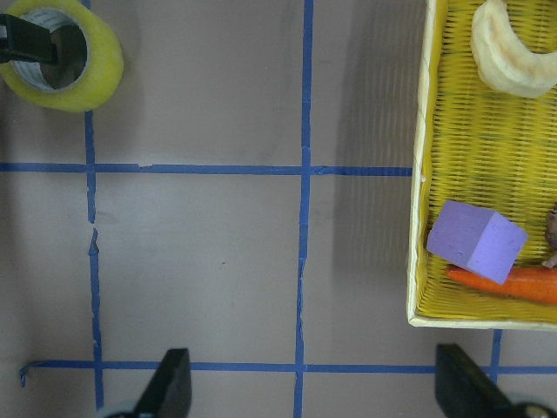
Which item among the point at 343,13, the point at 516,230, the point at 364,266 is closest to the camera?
the point at 516,230

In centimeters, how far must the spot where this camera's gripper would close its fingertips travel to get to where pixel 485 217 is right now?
29.5

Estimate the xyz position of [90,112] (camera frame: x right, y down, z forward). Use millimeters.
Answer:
(-213, -110, 456)

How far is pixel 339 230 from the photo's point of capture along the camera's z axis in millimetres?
472

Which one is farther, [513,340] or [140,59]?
[513,340]

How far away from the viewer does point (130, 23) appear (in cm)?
44.3

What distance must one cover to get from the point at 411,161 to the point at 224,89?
226 millimetres

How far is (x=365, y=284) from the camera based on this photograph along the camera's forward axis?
0.481 m

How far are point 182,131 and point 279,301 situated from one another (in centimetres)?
22.9

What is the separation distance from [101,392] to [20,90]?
364mm

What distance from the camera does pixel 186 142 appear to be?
0.459m

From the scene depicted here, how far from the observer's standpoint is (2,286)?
0.485 meters

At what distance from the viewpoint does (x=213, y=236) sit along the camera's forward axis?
474 mm

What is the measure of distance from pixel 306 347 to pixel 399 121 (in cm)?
28.9

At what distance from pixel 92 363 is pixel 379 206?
0.397 metres

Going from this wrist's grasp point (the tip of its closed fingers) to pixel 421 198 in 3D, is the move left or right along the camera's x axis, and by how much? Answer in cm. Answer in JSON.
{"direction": "right", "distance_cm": 12.9}

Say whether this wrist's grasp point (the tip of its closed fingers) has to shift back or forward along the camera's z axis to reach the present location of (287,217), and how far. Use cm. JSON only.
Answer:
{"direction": "forward", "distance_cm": 31.0}

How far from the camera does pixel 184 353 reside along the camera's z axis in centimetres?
14.0

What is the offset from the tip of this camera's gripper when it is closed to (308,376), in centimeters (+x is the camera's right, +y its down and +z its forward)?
(2.3, 14.7, 33.7)

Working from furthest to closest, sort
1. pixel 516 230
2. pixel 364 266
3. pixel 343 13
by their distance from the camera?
pixel 364 266 > pixel 343 13 > pixel 516 230

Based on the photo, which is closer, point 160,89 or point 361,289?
point 160,89

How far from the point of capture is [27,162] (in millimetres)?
464

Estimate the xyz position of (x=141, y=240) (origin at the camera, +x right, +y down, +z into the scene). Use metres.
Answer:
(-0.163, 0.036, 0.475)

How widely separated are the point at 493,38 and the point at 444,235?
0.201 m

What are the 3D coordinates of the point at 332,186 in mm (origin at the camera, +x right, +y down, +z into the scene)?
(61, -27, 465)

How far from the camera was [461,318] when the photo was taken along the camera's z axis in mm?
408
